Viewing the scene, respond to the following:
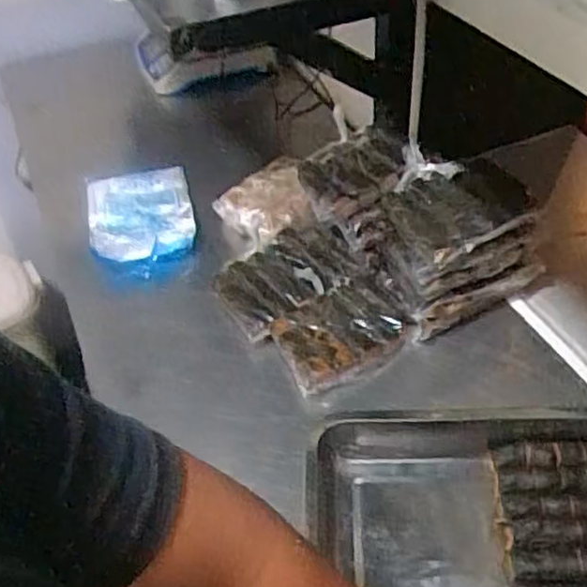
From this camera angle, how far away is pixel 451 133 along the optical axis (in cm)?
102.9

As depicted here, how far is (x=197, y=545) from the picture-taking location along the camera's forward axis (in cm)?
34.0

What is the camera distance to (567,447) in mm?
641

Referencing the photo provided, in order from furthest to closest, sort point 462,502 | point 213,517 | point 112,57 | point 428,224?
point 112,57 > point 428,224 > point 462,502 > point 213,517

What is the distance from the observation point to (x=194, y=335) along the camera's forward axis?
81.8 centimetres

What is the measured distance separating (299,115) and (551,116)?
43.1 cm

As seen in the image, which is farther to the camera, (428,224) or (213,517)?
(428,224)

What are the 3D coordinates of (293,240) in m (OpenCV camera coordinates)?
(0.001, -0.067, 0.872)

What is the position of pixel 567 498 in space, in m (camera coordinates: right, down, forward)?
(0.243, 0.182, 0.608)

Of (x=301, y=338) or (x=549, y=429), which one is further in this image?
(x=301, y=338)

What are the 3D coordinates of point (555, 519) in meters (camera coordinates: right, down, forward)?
(0.228, 0.196, 0.597)

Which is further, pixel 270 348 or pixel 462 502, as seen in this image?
pixel 270 348

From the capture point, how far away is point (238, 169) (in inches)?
49.51

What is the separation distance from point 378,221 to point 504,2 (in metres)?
0.278

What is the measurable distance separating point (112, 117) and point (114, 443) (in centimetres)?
111.6

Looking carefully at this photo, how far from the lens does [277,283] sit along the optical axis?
32.55 inches

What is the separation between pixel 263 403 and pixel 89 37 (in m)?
0.860

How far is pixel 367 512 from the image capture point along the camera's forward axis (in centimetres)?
63.9

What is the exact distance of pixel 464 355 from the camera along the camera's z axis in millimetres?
777

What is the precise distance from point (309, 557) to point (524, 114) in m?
0.773

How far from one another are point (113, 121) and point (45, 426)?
3.732 feet

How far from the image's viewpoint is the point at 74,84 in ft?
4.297

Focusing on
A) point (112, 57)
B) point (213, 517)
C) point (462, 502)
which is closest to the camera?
point (213, 517)
